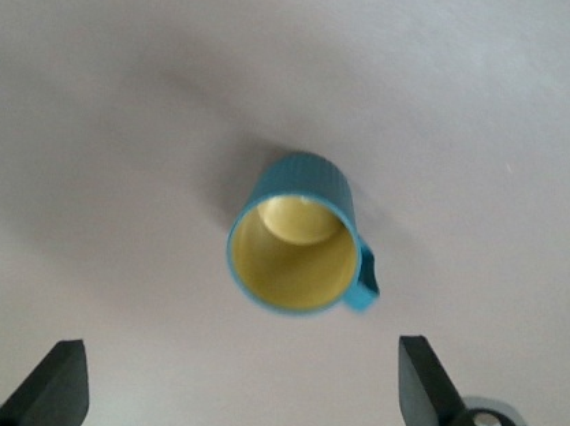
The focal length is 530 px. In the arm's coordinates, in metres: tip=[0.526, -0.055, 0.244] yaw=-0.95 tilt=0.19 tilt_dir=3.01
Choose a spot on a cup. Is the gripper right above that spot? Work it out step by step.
Cup: pixel (300, 232)
Going straight down, the gripper lands at: (293, 183)
Offset right in the image: about -0.001 m
Offset up in the image: about -0.061 m
Image right, in the arm's axes = (cos(yaw), sin(yaw)) = (cos(-0.95), sin(-0.95)) = (0.582, -0.813)
Image up, in the arm's axes = (-sin(yaw), cos(yaw)) = (0.813, 0.582)
Move = offset right * image right + offset up * image up = -0.001 * (0.582, -0.813) + (-0.061) * (0.813, 0.582) = (-0.050, -0.035) m
Target = tip + move = (0.526, -0.055) + (-0.050, -0.035) = (0.476, -0.090) m
Length of the move = sqrt((-0.050)^2 + (-0.035)^2) = 0.061 m
Lined up (within 0.02 m)? 0.061 >= 0.02, so no
